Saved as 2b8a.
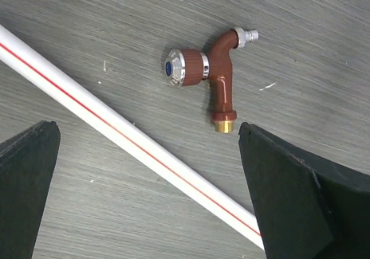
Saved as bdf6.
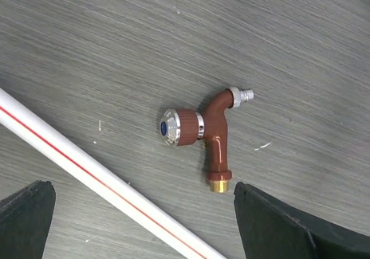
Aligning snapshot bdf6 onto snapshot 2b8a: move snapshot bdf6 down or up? Up.
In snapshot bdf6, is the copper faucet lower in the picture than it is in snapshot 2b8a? Yes.
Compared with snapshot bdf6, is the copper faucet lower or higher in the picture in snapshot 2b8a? Higher.
